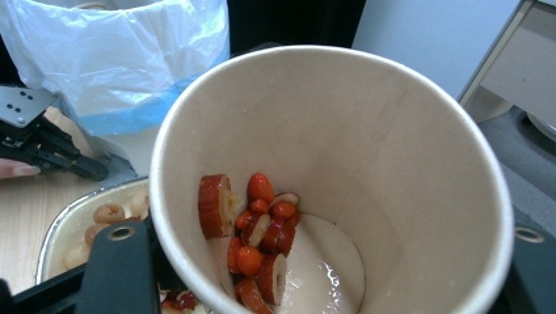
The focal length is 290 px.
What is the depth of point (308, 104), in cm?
11.6
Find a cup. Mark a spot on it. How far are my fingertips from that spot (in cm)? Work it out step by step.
Where the fingertips would meet: pixel (299, 173), depth ≈ 11.2 cm
Cup: pixel (394, 162), depth ≈ 10.6 cm
Ahead = object depth - fingertip depth = 10.6 - 11.2 = -0.6 cm
Right of the fingertips ≈ 3.4 cm
Down from the fingertips ≈ -0.4 cm
Distance = √(ahead² + right² + down²) = √((-0.6)² + 3.4² + (-0.4)²) = 3.5 cm
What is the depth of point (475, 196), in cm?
7.0
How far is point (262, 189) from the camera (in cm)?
13.9
